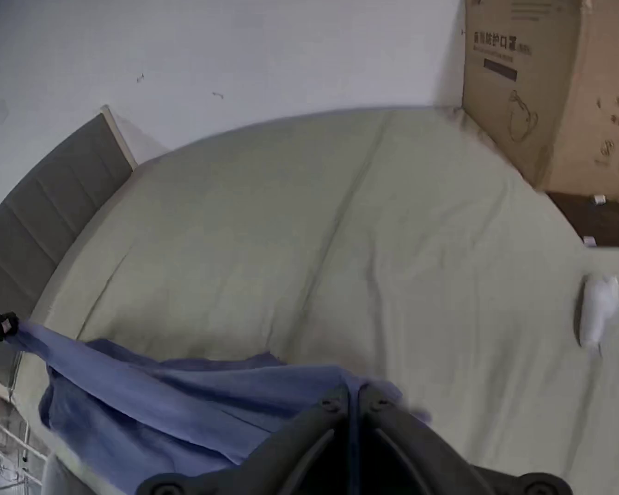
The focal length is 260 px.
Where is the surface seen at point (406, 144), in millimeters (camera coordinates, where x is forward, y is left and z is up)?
(593, -229, 260)

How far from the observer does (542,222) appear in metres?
0.332

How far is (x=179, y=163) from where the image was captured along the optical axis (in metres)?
0.888

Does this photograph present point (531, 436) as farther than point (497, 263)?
No

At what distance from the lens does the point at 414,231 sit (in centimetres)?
37.4

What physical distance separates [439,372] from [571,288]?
0.248 m

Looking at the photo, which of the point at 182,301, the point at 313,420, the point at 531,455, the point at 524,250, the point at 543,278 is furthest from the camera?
the point at 182,301

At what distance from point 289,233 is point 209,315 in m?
0.180

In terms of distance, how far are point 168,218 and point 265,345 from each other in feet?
1.503

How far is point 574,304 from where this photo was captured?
222mm

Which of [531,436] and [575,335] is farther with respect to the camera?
[575,335]

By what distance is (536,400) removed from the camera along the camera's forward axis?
0.169 metres

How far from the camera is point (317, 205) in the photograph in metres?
0.471

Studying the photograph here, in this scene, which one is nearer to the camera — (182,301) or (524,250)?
(524,250)

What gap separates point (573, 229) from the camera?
1.003ft

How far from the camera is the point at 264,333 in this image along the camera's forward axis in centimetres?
30.8

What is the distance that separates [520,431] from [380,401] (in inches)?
8.99

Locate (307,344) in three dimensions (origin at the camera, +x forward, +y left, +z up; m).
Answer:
(0.286, 0.004, -0.110)

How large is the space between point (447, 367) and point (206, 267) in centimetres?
38.4

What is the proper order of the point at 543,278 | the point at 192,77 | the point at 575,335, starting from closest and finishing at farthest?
1. the point at 575,335
2. the point at 543,278
3. the point at 192,77

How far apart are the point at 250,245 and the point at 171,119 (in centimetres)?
96.1

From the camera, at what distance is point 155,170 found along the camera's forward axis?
94.1cm

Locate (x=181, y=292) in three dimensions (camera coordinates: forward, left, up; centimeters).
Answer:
(39.9, 21.2, -6.7)
